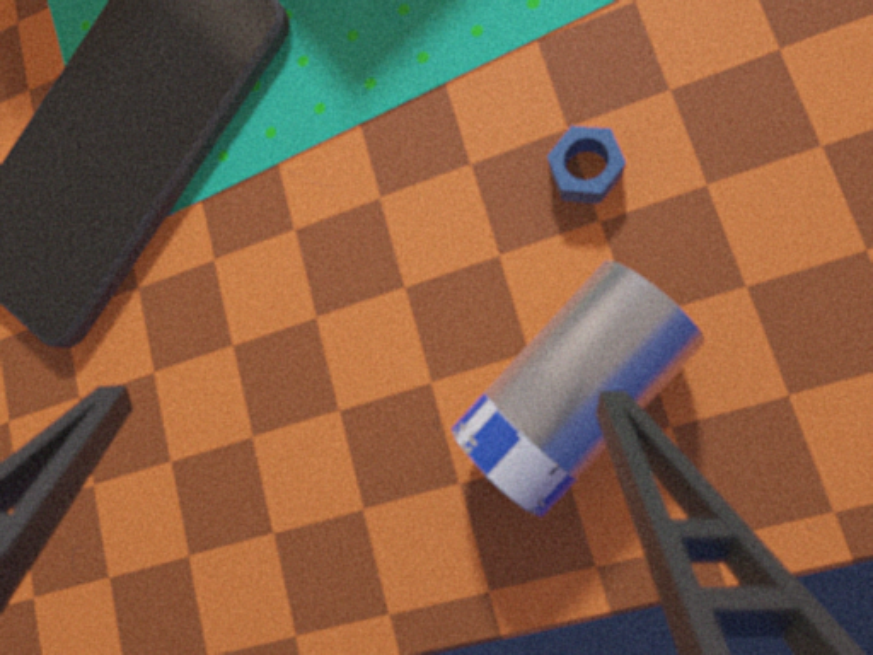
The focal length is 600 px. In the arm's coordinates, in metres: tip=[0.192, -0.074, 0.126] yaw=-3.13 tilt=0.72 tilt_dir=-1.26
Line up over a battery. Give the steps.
Battery: at (565, 379)
Going straight down, the gripper lands at: (465, 400)
Gap right in the image ~ 0.031 m
Gap up in the image ~ 0.006 m
Image right, in the arm's axes = (cos(yaw), sin(yaw)) = (cos(-3.13), sin(-3.13)) = (-1.000, -0.012)
Image up, in the arm's axes = (-sin(yaw), cos(yaw)) = (0.012, -1.000)
Move = gap right * image right + gap up * image up = 0.031 * (-1.000, -0.012) + 0.006 * (0.012, -1.000) = (-0.031, -0.006) m
Goal = tip + move = (0.192, -0.074) + (-0.031, -0.006) = (0.161, -0.080) m
Distance to move = sqrt((-0.031)**2 + (-0.006)**2) = 0.032 m
Lined up to begin with (within 0.02 m)? 0.032 >= 0.02, so no
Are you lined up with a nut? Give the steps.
Nut: at (578, 145)
Going straight down, the gripper lands at: (465, 400)
Gap right in the image ~ 0.035 m
Gap up in the image ~ 0.076 m
Image right, in the arm's axes = (cos(yaw), sin(yaw)) = (cos(-3.13), sin(-3.13)) = (-1.000, -0.012)
Image up, in the arm's axes = (-sin(yaw), cos(yaw)) = (0.012, -1.000)
Move = gap right * image right + gap up * image up = 0.035 * (-1.000, -0.012) + 0.076 * (0.012, -1.000) = (-0.034, -0.076) m
Goal = tip + move = (0.192, -0.074) + (-0.034, -0.076) = (0.158, -0.150) m
Distance to move = sqrt((-0.034)**2 + (-0.076)**2) = 0.083 m
Lined up (within 0.02 m)? 0.083 >= 0.02, so no
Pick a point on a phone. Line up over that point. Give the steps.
Phone: at (121, 149)
Going straight down, the gripper lands at: (465, 400)
Gap right in the image ~ -0.122 m
Gap up in the image ~ 0.087 m
Image right, in the arm's axes = (cos(yaw), sin(yaw)) = (cos(-3.13), sin(-3.13)) = (-1.000, -0.012)
Image up, in the arm's axes = (-sin(yaw), cos(yaw)) = (0.012, -1.000)
Move = gap right * image right + gap up * image up = -0.122 * (-1.000, -0.012) + 0.087 * (0.012, -1.000) = (0.123, -0.086) m
Goal = tip + move = (0.192, -0.074) + (0.123, -0.086) = (0.315, -0.160) m
Distance to move = sqrt(0.123**2 + (-0.086)**2) = 0.150 m
Lined up to begin with (within 0.02 m)? 0.150 >= 0.02, so no
